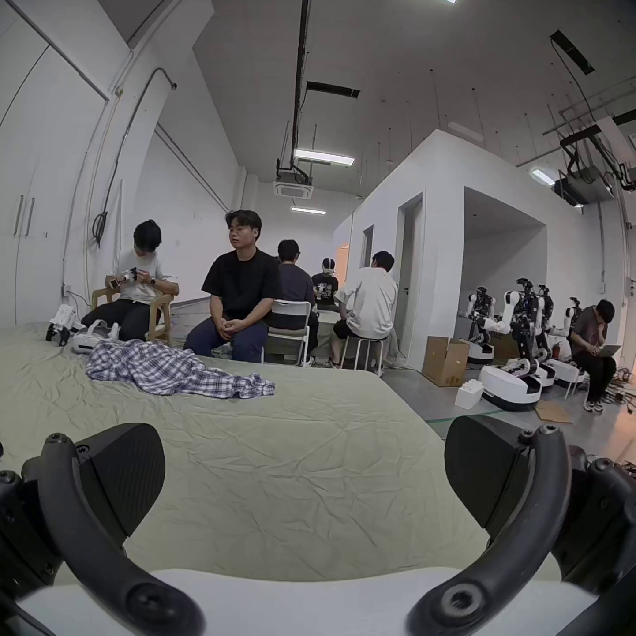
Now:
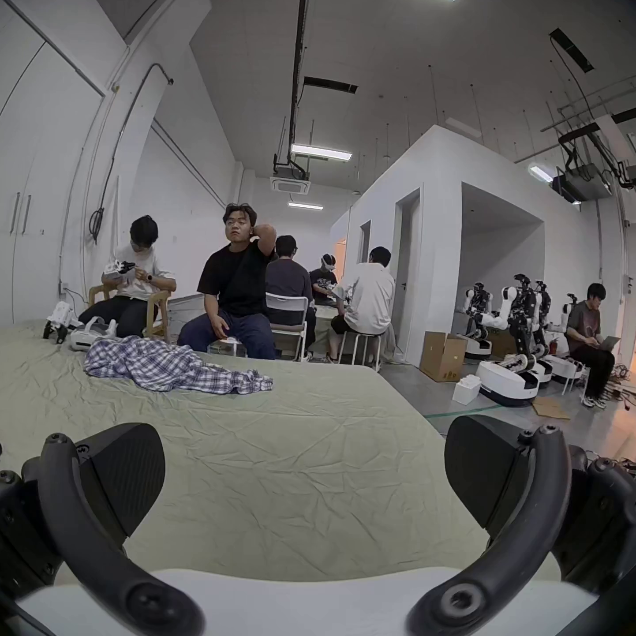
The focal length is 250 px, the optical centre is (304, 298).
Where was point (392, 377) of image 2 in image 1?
[394, 382]
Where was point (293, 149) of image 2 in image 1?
[296, 153]
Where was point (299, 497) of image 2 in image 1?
[300, 501]
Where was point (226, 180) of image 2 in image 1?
[229, 184]
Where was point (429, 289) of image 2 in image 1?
[431, 294]
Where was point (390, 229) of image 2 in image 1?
[393, 234]
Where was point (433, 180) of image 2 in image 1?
[435, 184]
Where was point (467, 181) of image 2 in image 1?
[469, 185]
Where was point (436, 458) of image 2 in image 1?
[437, 462]
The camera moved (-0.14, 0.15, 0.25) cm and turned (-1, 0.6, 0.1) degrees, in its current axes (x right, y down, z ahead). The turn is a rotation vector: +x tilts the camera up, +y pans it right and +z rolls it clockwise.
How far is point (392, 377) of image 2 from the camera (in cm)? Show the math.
Same point in image 1: (394, 382)
Lens distortion: too large to triangulate
Depth by eye ~ 237.8 cm
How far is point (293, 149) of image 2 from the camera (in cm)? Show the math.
Same point in image 1: (296, 153)
Lens distortion: too large to triangulate
Depth by eye ~ 450.6 cm
